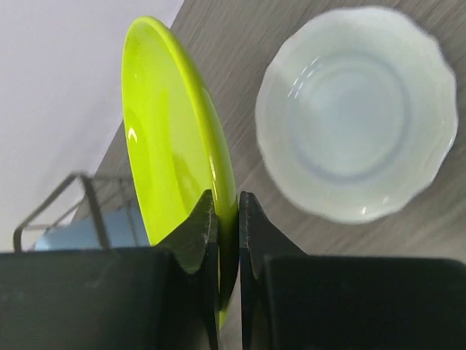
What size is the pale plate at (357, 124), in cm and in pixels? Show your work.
True size ≈ 15.2 cm
Edges: (303, 210), (408, 18)
Apparent size = √((408 − 303)² + (210 − 18)²) = 219 px
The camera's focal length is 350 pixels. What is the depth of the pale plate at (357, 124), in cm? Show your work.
Distance = focal length × true size / apparent size = 350 × 15.2 / 219 = 24.3 cm
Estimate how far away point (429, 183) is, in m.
0.224
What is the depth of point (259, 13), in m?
0.311
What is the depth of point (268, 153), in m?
0.301
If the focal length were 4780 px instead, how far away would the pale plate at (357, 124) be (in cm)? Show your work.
Distance = focal length × true size / apparent size = 4780 × 15.2 / 219 = 331.8 cm
